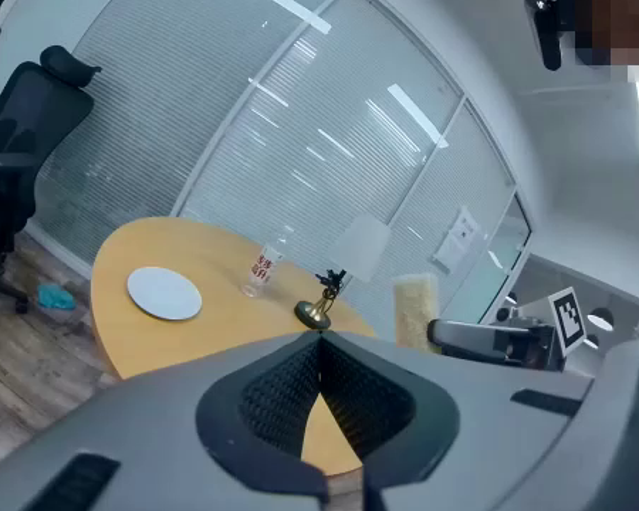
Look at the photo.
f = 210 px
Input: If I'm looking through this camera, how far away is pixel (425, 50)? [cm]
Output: Around 94.3 centimetres
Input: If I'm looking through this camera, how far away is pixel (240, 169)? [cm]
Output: Around 97.9 centimetres
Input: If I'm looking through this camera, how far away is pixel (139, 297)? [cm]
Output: Around 32.8 centimetres
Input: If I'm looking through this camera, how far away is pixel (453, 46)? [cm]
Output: Around 96.1 centimetres
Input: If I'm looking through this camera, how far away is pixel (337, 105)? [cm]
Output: Around 97.6 centimetres
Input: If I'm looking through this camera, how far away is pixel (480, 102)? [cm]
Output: Around 117.0 centimetres
